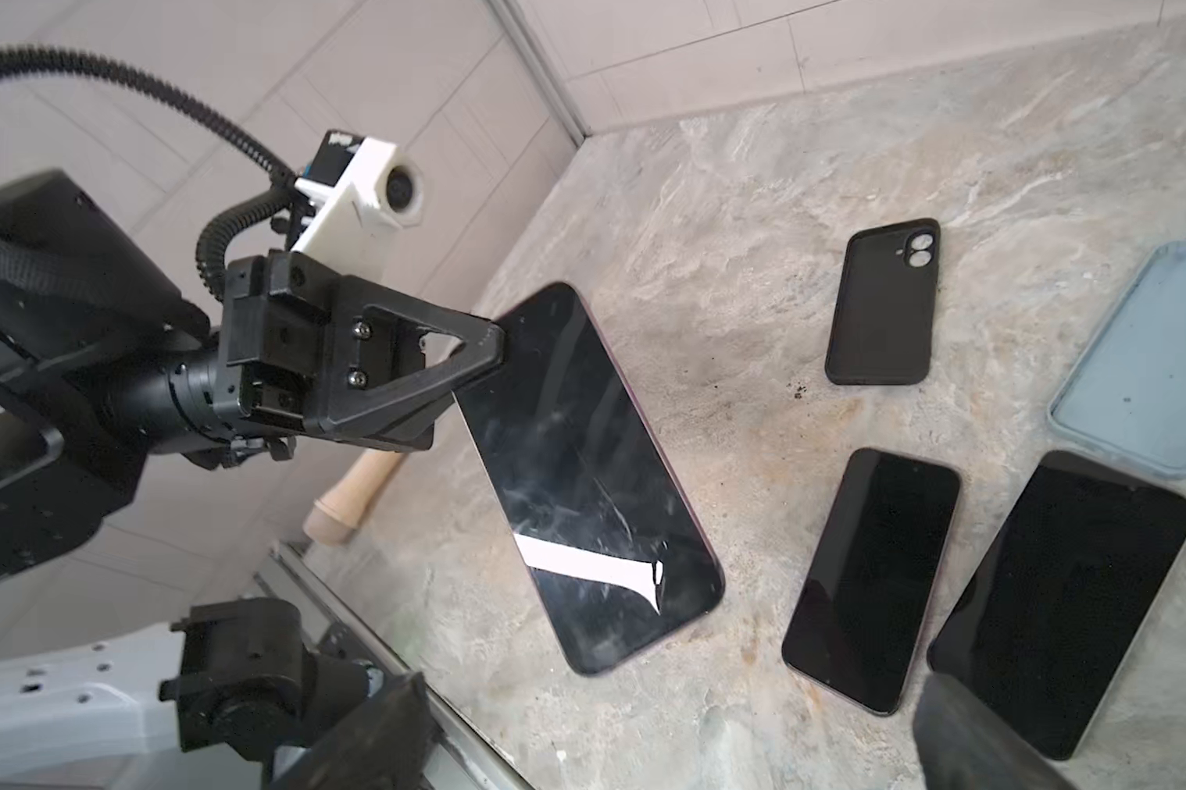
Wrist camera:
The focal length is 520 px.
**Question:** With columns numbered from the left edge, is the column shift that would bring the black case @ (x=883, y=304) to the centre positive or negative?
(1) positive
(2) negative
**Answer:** (2) negative

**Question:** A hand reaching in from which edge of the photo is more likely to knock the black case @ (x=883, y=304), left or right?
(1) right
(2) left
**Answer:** (1) right

